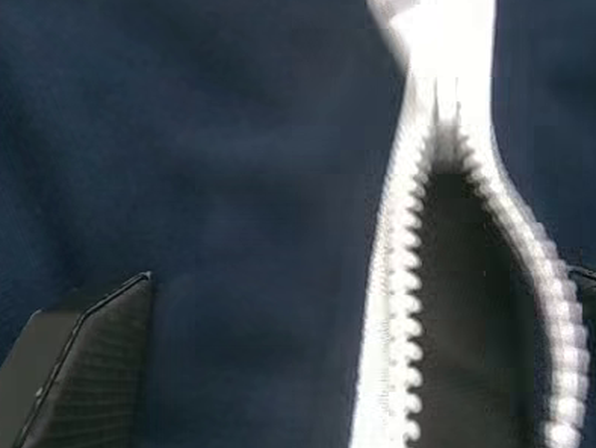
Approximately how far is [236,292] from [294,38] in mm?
54

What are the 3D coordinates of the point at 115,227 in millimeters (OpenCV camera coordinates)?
(-31, 1, 101)

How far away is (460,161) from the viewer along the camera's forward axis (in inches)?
3.84

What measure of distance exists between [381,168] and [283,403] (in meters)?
0.04

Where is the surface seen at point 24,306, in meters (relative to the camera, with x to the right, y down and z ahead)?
(-0.042, 0.013, 0.091)

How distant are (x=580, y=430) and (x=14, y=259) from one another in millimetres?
89

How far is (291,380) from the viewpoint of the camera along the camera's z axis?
3.46 inches

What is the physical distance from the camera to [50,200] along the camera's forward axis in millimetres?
101

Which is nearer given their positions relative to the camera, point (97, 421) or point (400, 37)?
point (97, 421)

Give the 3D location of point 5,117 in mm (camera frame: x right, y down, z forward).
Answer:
(-53, -19, 107)

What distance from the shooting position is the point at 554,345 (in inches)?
3.15

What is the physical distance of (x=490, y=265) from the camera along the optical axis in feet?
0.30

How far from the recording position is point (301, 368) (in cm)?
8.8

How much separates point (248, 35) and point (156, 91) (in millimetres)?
22

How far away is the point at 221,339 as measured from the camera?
93 millimetres

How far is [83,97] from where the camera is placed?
110 mm

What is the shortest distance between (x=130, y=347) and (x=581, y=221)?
0.248 feet

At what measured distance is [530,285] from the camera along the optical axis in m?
0.09

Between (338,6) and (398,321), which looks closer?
(398,321)

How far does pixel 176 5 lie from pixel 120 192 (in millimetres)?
44

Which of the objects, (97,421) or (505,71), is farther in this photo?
(505,71)
